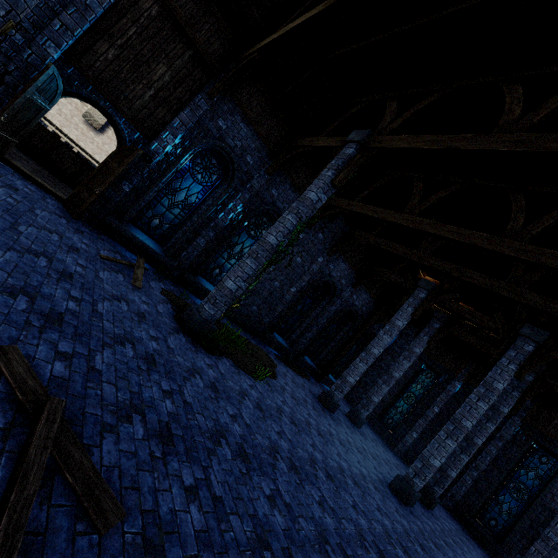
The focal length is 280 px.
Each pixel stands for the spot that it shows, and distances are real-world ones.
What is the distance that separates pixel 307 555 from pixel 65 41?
11.1 meters

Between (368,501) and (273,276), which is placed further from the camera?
(273,276)

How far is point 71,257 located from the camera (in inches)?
219

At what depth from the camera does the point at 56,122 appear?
22141 millimetres

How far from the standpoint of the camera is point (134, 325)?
520 cm

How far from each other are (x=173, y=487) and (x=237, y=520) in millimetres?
892

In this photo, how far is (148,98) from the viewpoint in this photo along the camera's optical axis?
7.96 metres

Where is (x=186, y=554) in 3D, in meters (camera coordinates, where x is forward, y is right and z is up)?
(2.42, -0.81, -2.39)

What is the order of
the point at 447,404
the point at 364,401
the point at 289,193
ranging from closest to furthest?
the point at 289,193 < the point at 364,401 < the point at 447,404

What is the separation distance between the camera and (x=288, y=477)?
4820 mm

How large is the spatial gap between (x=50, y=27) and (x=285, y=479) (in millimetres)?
10824

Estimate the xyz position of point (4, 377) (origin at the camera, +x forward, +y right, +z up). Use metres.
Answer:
(2.51, -2.47, -0.89)

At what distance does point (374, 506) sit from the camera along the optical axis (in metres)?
6.77

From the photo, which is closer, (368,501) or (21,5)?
(21,5)

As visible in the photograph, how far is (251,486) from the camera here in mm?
3873

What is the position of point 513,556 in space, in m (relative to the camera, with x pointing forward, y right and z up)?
(12.05, 10.15, -11.99)

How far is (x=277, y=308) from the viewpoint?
523 inches

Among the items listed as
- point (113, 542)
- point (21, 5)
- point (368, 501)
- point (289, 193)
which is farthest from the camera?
point (289, 193)

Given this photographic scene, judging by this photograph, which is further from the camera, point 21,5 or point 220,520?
point 21,5

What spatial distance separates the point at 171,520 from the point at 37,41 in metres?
9.79

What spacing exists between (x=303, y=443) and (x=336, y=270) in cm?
914

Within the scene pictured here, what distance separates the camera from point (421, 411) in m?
16.9

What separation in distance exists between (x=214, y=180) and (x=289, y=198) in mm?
3097
